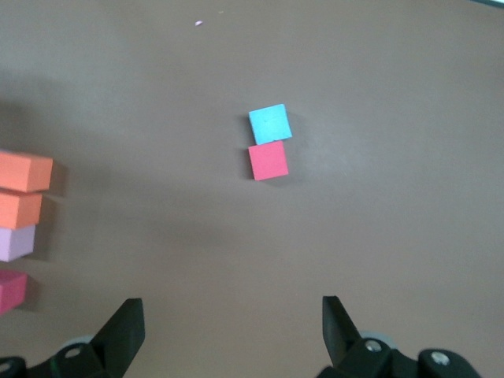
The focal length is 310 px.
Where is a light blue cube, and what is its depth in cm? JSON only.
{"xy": [270, 121], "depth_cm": 52.2}
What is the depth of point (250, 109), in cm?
57.6
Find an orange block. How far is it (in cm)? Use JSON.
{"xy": [25, 172], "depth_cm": 52.5}
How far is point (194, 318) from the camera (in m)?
0.616
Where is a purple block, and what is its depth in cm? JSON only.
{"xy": [16, 242], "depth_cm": 55.1}
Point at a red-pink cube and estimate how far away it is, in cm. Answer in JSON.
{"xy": [268, 159], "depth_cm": 52.8}
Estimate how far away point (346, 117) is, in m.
0.577
